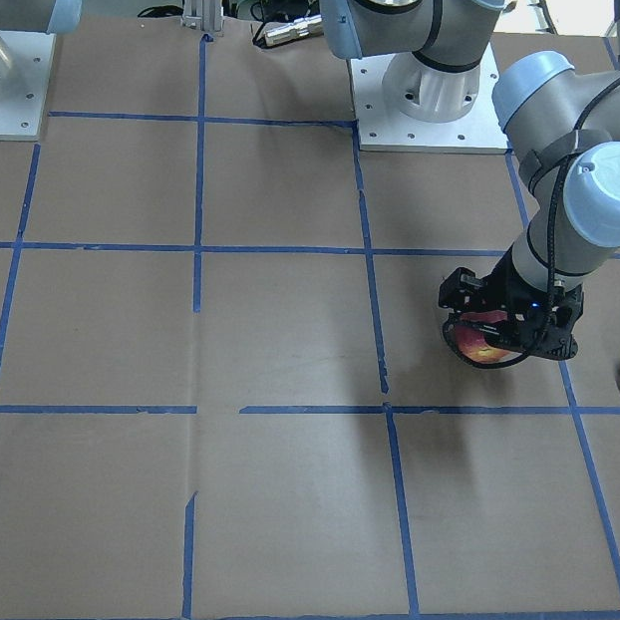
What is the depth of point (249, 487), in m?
0.807
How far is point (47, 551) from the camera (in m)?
0.764
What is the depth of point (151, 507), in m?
0.792
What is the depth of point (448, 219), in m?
1.020
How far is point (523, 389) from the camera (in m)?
0.888
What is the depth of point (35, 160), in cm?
103.6
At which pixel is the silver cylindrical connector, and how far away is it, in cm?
(306, 28), 117.8 cm
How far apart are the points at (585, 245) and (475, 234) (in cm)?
41.2
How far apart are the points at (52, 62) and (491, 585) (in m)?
0.992
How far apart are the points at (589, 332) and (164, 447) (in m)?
0.583
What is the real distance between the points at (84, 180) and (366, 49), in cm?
44.3
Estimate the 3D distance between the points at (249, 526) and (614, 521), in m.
0.424
